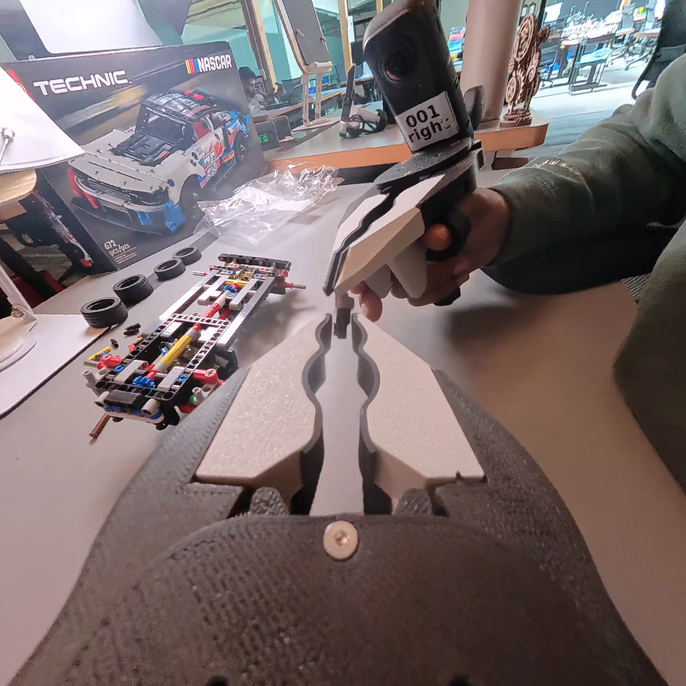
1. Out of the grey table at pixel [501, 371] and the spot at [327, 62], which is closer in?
grey table at pixel [501, 371]
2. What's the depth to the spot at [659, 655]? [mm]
113
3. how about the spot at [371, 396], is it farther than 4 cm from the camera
yes
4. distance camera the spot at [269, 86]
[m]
3.857
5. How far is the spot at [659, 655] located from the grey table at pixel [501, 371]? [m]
0.149
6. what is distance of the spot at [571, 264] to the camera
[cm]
27.4
